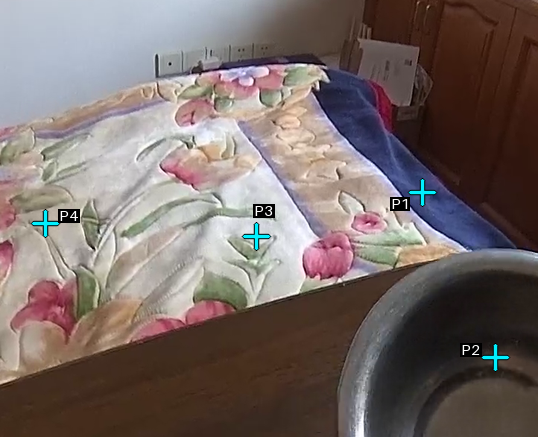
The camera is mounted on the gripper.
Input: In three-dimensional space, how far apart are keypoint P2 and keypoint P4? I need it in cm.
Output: approximately 72.5 cm
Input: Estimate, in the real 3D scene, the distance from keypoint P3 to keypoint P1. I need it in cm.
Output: approximately 30.3 cm
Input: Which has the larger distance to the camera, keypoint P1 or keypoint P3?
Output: keypoint P1
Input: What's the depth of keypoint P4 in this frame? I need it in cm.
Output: approximately 77.8 cm
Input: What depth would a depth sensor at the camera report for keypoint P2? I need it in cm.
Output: approximately 18.4 cm
